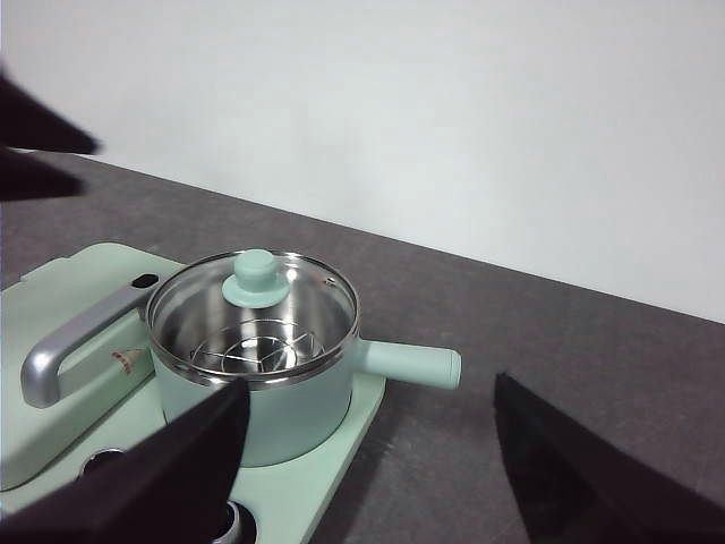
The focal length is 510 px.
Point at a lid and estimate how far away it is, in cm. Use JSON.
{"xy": [238, 329], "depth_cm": 43.5}
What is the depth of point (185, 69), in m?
0.814
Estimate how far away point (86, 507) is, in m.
0.071
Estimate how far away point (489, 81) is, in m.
0.663
